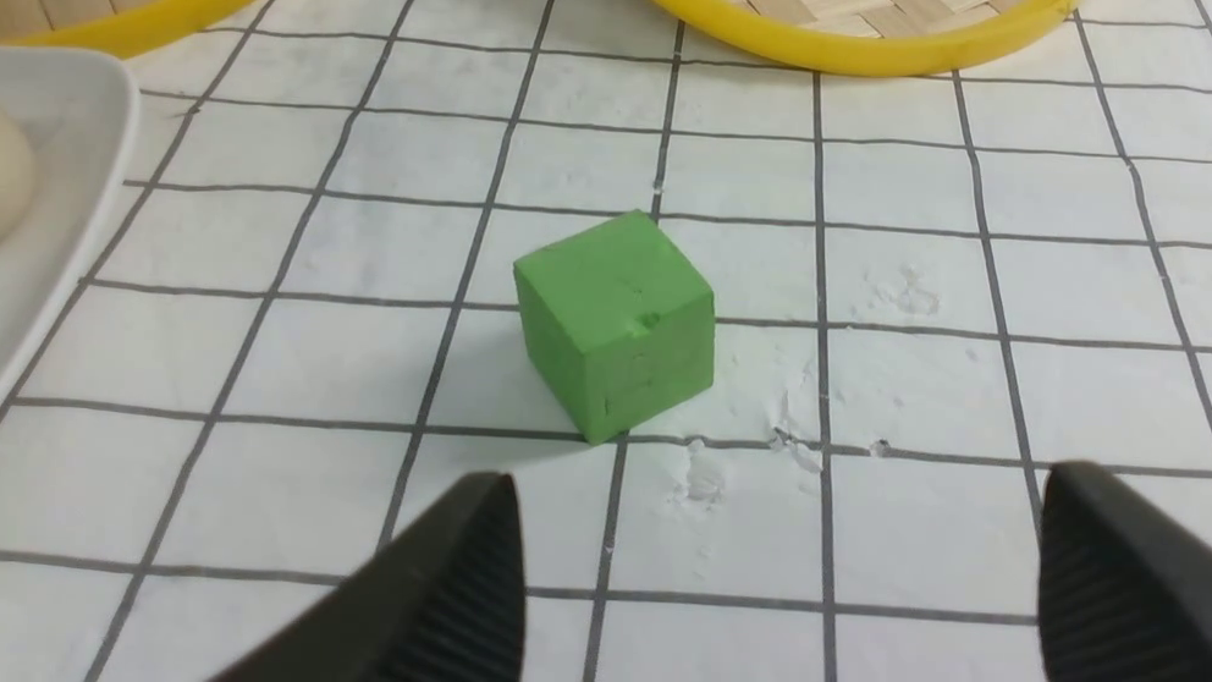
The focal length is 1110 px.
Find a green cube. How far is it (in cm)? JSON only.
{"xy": [610, 286], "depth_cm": 25.0}
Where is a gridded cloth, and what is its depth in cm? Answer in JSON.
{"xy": [1109, 249], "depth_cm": 31.8}
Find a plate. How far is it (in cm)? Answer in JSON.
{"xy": [61, 91], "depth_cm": 32.1}
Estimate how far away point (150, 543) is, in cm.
23.8
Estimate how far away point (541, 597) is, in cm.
23.2
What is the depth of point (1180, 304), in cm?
30.2
